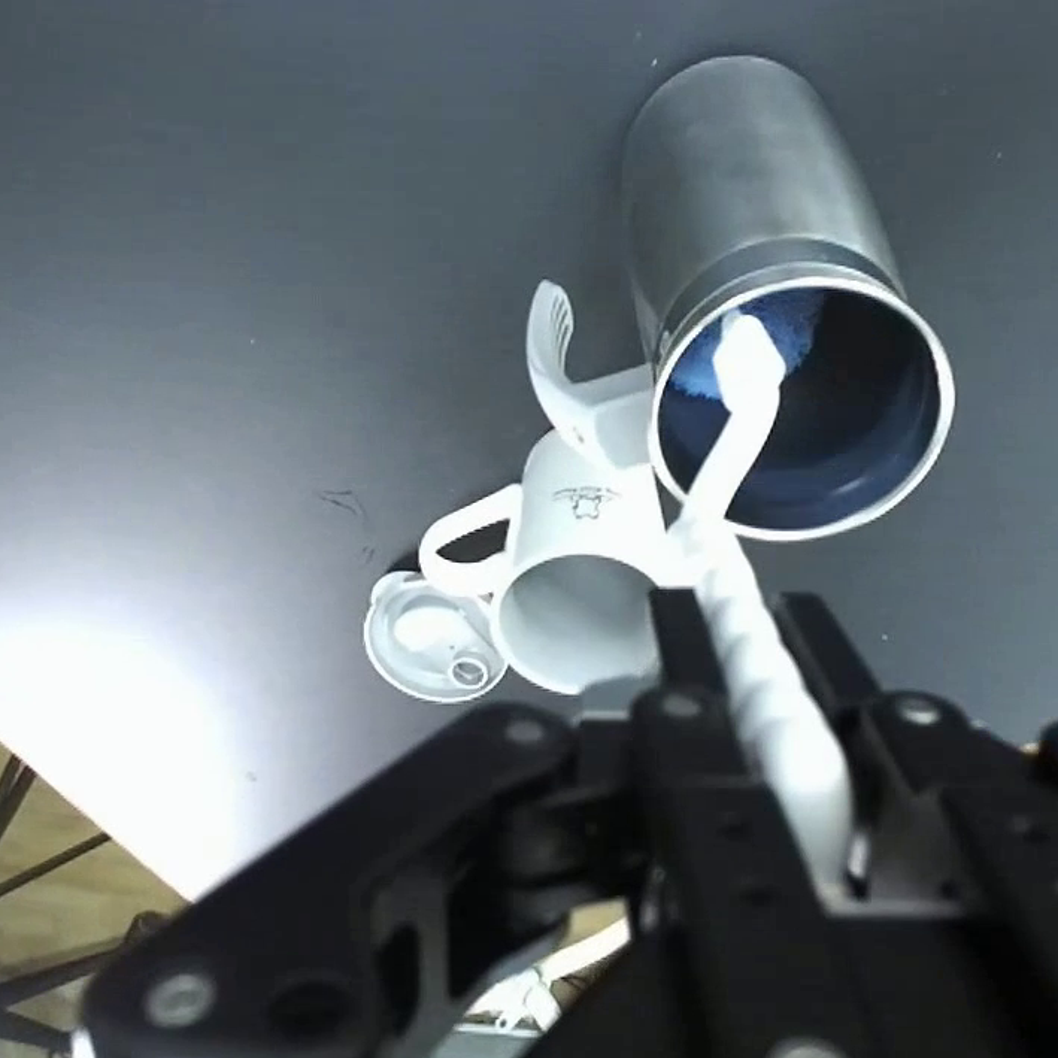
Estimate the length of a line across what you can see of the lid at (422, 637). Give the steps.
Physical span: about 9.0 cm
Endpoints: (366, 615), (504, 670)
Apparent span = sqrt((504 - 366)^2 + (670 - 615)^2) = 149 px
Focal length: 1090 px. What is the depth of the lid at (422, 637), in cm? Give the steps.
Distance from the camera = focal length * physical span / apparent span = 1090 * 9.0 / 149 = 65.8 cm
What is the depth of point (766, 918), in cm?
8.6
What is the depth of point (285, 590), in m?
0.661
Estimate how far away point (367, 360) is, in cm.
56.9
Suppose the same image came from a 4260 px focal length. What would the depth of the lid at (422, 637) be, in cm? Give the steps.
Distance from the camera = focal length * physical span / apparent span = 4260 * 9.0 / 149 = 257.3 cm
